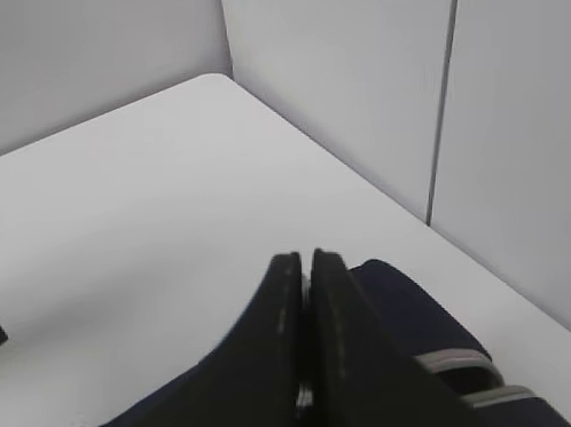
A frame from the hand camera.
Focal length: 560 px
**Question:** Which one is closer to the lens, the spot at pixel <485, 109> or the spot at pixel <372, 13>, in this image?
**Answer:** The spot at pixel <485, 109>.

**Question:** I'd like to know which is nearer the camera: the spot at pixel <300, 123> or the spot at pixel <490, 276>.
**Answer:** The spot at pixel <490, 276>.

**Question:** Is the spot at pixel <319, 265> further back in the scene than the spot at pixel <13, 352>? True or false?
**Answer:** False.

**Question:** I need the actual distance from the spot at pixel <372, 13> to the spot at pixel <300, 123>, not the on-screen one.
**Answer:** 23.1 cm.

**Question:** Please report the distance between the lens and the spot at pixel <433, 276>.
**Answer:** 49.0 cm.

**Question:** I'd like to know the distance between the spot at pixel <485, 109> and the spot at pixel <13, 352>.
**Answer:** 42.5 cm.

